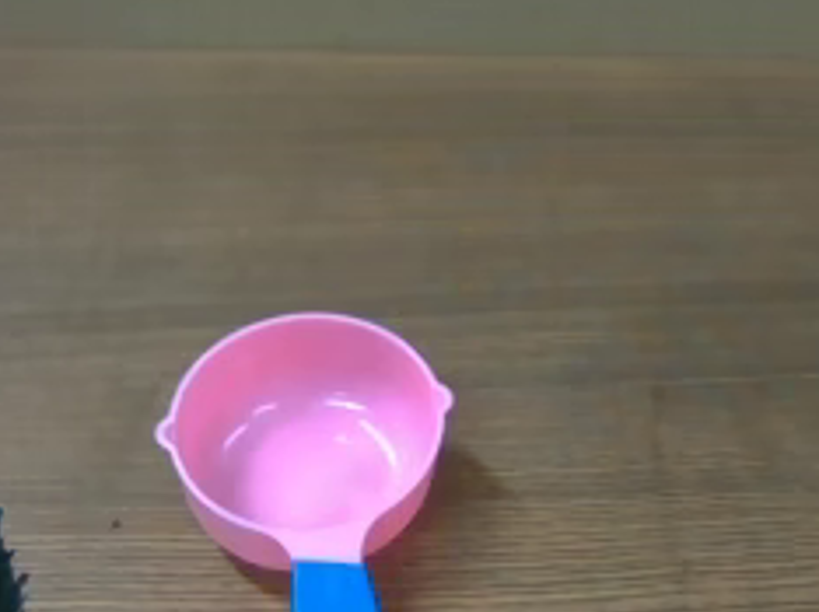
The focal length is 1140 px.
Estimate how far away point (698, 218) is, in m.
0.484
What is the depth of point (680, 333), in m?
0.414
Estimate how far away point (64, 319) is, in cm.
39.6
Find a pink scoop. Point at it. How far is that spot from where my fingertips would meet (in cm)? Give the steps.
Where the fingertips would meet: at (561, 591), depth ≈ 9.5 cm
Pink scoop: at (302, 428), depth ≈ 34.4 cm
Ahead = object depth − fingertip depth = 34.4 − 9.5 = 24.9 cm
Right of the fingertips ≈ -8.1 cm
Down from the fingertips ≈ 3.9 cm
Distance = √(ahead² + right² + down²) = √(24.9² + (-8.1)² + 3.9²) = 26.5 cm
